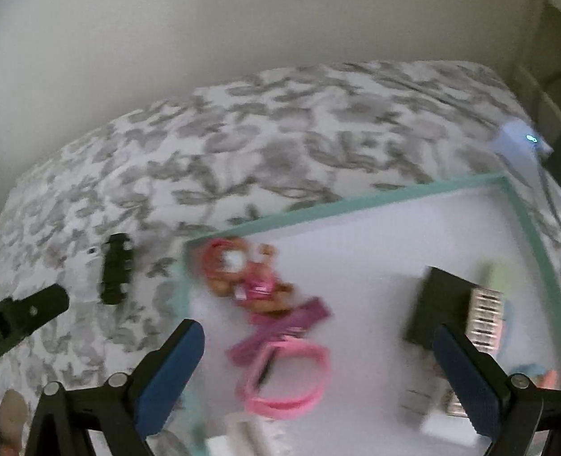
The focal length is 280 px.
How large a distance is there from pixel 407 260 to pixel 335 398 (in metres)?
0.117

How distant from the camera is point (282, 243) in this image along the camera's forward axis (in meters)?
0.229

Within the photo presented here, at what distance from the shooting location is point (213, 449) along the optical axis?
0.445 feet

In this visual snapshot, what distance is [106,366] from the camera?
0.217 meters

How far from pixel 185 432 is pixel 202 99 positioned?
423mm

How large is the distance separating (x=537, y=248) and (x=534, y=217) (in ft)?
0.182

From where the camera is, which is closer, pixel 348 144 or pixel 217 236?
pixel 217 236

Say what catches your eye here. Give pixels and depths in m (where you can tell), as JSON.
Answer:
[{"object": "pink ring", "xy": [286, 378]}, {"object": "teal-rimmed white tray", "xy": [526, 222], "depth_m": 0.161}]

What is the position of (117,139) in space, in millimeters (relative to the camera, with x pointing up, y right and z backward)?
(157, -291, -408)

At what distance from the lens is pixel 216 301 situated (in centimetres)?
21.9

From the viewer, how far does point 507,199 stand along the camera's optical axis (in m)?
0.182

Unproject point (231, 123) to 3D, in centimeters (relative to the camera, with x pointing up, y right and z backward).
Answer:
(13.2, -6.5, -33.1)

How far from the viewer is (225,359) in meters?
0.195

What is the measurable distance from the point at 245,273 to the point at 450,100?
0.319 m

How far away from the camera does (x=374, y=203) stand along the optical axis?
8.10 inches

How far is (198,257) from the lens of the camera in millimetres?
234

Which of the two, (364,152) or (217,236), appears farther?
(364,152)
